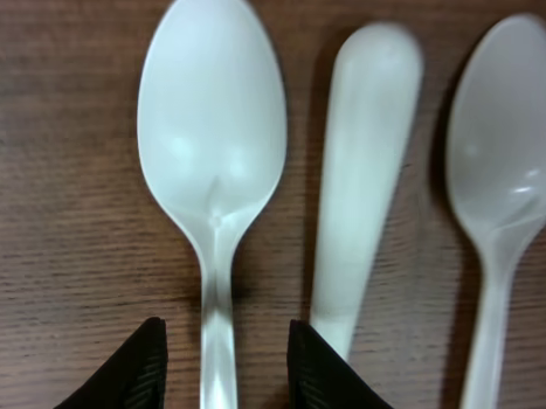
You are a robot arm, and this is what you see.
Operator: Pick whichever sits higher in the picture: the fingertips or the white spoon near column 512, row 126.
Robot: the white spoon near column 512, row 126
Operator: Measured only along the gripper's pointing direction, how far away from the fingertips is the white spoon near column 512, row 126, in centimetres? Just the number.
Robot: 3.1
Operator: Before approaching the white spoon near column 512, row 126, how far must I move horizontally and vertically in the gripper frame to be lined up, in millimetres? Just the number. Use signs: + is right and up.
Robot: (78, 46)
